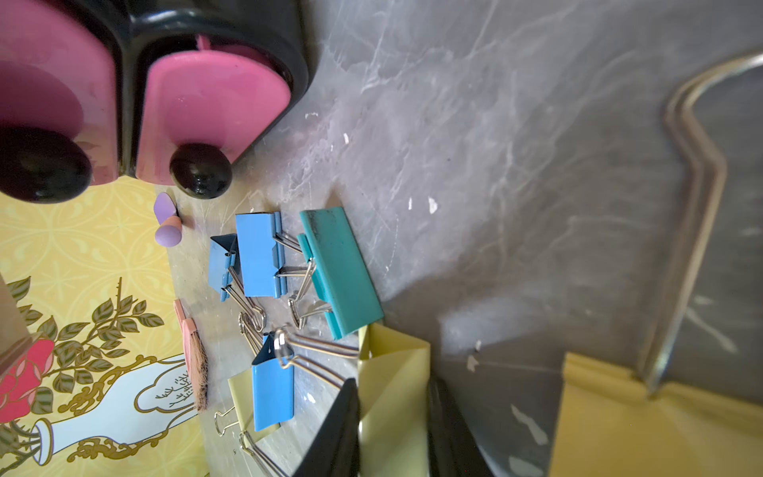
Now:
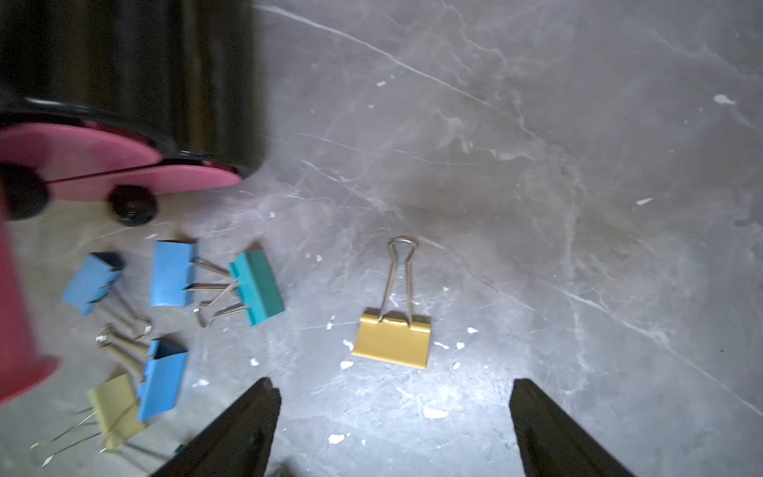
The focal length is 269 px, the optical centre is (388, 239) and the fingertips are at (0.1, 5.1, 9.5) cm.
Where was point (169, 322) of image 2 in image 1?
[276, 313]
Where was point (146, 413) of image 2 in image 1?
[260, 425]
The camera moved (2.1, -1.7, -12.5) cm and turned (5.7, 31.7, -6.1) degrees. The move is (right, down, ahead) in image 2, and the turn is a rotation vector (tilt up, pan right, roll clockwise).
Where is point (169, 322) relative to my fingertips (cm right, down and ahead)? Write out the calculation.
Match in image 1: (276, 313)
Lens distortion: small
Without the rotation = (276, 313) rotated by (-5.7, -31.7, 6.1) degrees = (-18, 367)
Shift in x = -18 - 169 = -187 px
Pixels from centre = -18 - 388 = -406 px
Depth = (focal length * move right - pixels from centre * move ahead) / shift = (269 * 2.1 - (-406) * (-12.5)) / (-187) = (564.9 - 5075) / (-187) = -4510.1 / (-187) = 24.1 cm
Right of the camera: about -19.8 cm
Down from the camera: about 7.0 cm
From the fingertips = (right, down, depth) - fingertips = (-19.8, 7.0, 24.1) - (0.1, 5.1, 9.5) = (-19.9, 1.9, 14.6) cm
Between the fingers? no
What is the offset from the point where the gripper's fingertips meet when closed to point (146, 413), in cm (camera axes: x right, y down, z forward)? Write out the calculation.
Match in image 1: (260, 425)
Lens distortion: small
Without the rotation = (260, 425) rotated by (-5.7, -31.7, 6.1) degrees = (-125, 599)
Shift in x = -125 - 146 = -271 px
Pixels from centre = -125 - 388 = -513 px
Depth = (focal length * move right - pixels from centre * move ahead) / shift = (269 * 2.1 - (-513) * (-12.5)) / (-271) = (564.9 - 6412.5) / (-271) = -5847.6 / (-271) = 21.6 cm
Right of the camera: about -19.6 cm
Down from the camera: about 13.1 cm
From the fingertips = (right, down, depth) - fingertips = (-19.6, 13.1, 21.6) - (0.1, 5.1, 9.5) = (-19.7, 8.0, 12.1) cm
Between the fingers? no
